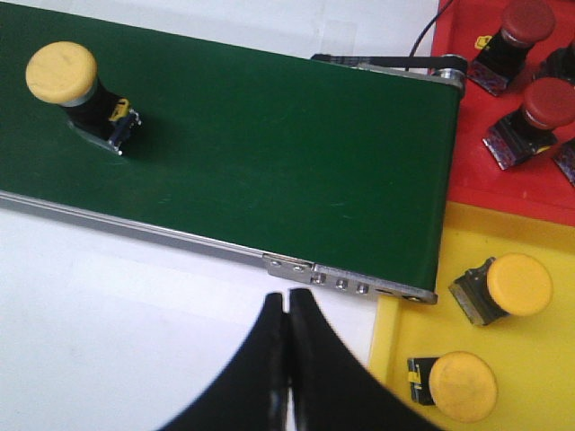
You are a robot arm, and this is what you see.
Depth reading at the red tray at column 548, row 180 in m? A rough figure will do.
0.36 metres.
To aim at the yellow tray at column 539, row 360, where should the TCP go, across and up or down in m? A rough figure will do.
Right by 0.18 metres, down by 0.15 metres.
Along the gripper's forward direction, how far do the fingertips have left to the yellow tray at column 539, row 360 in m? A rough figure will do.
0.17 metres.
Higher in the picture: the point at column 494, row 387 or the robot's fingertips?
The robot's fingertips.
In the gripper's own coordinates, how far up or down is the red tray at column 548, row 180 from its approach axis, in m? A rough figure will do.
Down by 0.04 metres.
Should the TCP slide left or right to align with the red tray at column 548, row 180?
Right.
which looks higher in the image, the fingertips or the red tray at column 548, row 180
The red tray at column 548, row 180.
